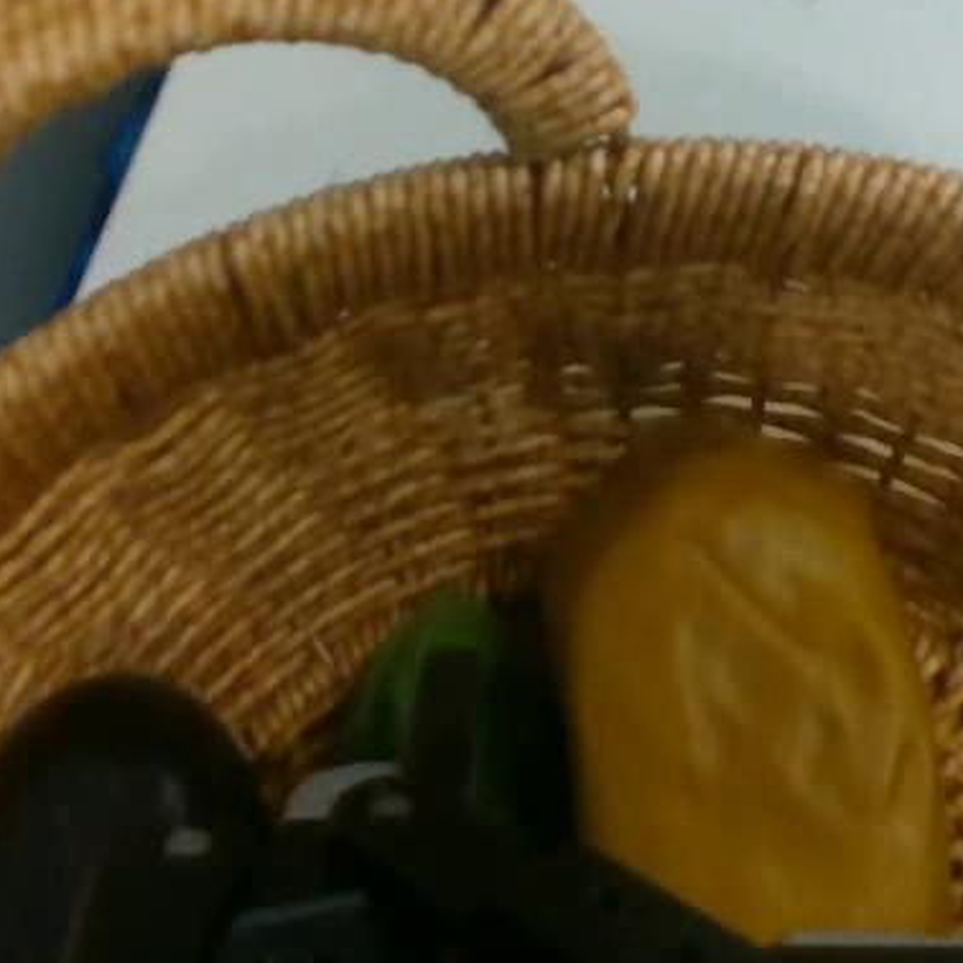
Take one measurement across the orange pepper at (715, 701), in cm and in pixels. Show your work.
True size ≈ 4.5 cm
Opposite edges: (569, 719), (920, 677)
Size in the image = √((920 - 569)² + (719 - 677)²) = 354 px
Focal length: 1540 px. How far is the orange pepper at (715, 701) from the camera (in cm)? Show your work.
Depth = focal length · true size / size in the image = 1540 · 4.5 / 354 = 19.6 cm
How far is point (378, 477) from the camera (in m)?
0.24
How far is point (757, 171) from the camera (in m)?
0.19
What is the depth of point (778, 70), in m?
0.30
